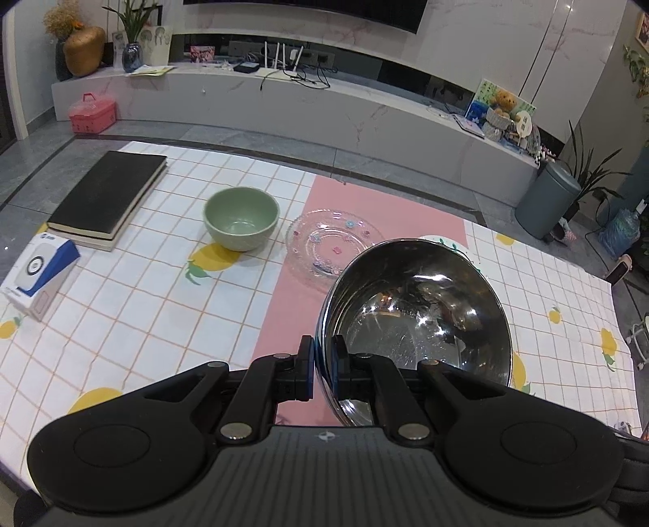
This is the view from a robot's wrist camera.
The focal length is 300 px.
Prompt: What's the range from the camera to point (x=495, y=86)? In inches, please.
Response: About 49.1 in.

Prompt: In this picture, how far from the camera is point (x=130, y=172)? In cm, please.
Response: About 42.1 cm.

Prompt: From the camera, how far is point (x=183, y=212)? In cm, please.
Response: About 42.1 cm.

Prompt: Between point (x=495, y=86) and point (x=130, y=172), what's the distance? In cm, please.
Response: About 174.5 cm.

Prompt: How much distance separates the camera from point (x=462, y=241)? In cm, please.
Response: About 51.6 cm.

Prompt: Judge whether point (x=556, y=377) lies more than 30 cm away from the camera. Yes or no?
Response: Yes.

